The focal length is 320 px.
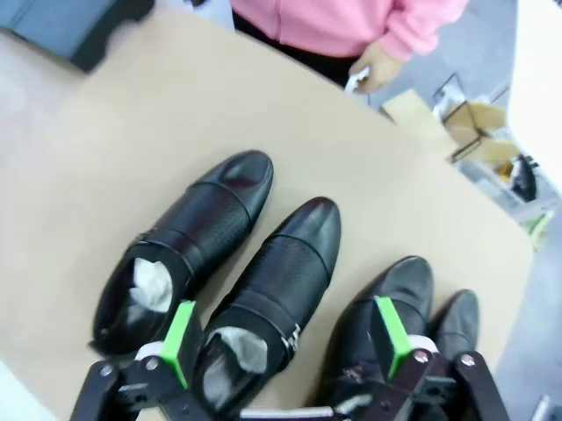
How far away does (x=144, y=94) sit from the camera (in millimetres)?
387

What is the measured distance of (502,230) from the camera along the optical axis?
40.3cm

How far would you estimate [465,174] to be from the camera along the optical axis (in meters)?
1.374

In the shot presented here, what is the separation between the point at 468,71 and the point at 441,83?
33.1cm

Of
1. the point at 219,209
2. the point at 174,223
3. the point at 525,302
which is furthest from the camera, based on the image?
the point at 525,302

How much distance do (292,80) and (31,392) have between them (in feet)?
1.843

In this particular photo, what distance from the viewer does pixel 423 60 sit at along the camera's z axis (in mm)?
1618

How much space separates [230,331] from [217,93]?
0.303m

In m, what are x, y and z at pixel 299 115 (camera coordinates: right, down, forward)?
(0.025, -0.135, 0.404)

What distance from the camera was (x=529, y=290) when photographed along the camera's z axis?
1.364 metres

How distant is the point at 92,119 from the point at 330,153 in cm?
32.6

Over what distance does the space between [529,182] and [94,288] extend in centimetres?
194.9

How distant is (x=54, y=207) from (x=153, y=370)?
0.361 m

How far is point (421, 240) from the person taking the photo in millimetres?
382

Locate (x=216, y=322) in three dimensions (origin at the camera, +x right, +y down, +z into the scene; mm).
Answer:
(-54, 87, 252)

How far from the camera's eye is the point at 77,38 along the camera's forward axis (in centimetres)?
32.3

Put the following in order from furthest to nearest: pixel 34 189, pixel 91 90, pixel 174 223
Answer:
pixel 91 90
pixel 34 189
pixel 174 223

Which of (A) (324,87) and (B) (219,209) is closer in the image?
(B) (219,209)

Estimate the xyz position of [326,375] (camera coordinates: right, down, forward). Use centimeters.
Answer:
(4.7, 16.3, 30.0)

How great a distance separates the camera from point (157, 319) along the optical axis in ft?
0.811

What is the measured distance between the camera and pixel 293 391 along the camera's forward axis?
1.056 ft

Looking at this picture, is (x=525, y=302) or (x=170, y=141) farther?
(x=525, y=302)

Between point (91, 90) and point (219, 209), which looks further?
point (91, 90)
